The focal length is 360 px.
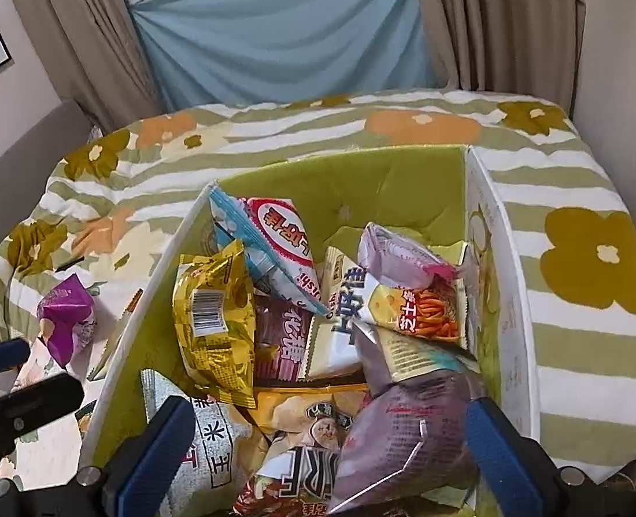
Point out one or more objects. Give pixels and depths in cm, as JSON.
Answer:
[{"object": "mauve bag", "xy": [400, 440], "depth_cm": 15.1}, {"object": "yellow packet", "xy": [216, 326], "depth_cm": 23.5}, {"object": "purple packet", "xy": [66, 317], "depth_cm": 36.4}]

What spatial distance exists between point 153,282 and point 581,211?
72.8cm

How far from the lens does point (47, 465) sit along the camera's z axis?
0.29 meters

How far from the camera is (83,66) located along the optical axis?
1172mm

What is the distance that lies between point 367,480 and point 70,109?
6.258ft

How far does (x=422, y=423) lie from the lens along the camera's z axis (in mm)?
153

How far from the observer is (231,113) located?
50.78 inches

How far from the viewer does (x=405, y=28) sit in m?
1.14

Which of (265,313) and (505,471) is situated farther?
(265,313)

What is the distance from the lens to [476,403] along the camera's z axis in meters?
0.10

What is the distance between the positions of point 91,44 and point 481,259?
1689mm

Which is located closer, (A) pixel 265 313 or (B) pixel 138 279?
(A) pixel 265 313

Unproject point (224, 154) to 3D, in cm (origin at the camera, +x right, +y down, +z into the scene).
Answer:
(-28.0, -31.7, 101.3)

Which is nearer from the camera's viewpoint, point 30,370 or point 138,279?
point 30,370

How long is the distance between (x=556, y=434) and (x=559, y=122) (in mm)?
861

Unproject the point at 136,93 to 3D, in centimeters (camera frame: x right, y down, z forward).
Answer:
(-80.6, -76.7, 132.5)

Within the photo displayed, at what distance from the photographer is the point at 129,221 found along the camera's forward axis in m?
0.97

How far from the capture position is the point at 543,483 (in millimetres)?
58
